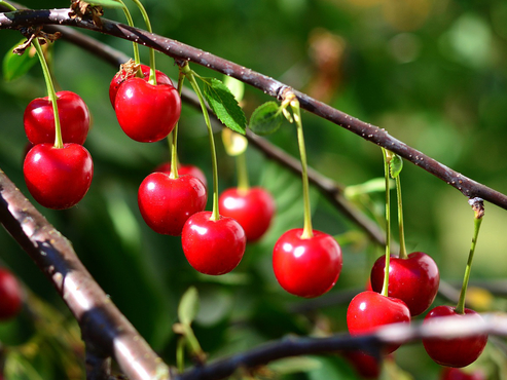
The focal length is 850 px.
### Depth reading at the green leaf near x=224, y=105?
Maybe 24.3cm.

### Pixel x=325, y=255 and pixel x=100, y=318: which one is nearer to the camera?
Pixel x=100, y=318 is nearer the lens.

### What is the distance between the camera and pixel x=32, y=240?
I'd say 23.2cm.

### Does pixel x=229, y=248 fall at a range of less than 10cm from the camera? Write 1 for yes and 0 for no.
0

